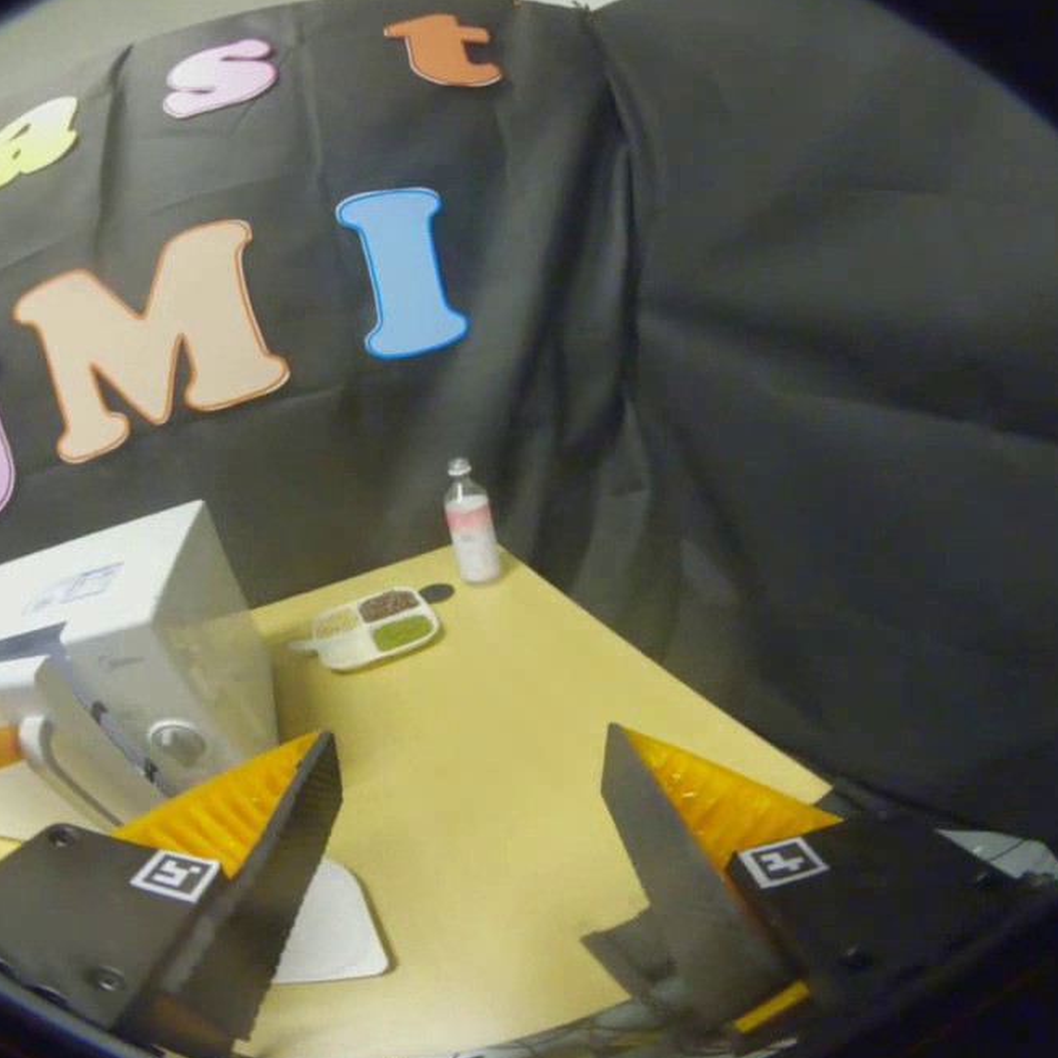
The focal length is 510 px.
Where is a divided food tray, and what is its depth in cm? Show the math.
Position in the image: (378, 625)
Edges: (308, 651), (434, 609)
Span in the image = sqrt((434 - 308)^2 + (651 - 609)^2) = 133 px
Real span: about 18.0 cm
Depth = focal length * real span / span in the image = 510 * 18.0 / 133 = 69.0 cm
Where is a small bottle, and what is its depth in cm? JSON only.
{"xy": [474, 522], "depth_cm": 69.0}
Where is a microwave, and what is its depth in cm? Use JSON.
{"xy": [104, 625], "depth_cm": 28.9}
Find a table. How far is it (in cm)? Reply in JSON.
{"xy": [493, 740], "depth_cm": 45.6}
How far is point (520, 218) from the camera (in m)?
0.70
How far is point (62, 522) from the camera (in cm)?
63.6
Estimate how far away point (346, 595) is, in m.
0.78
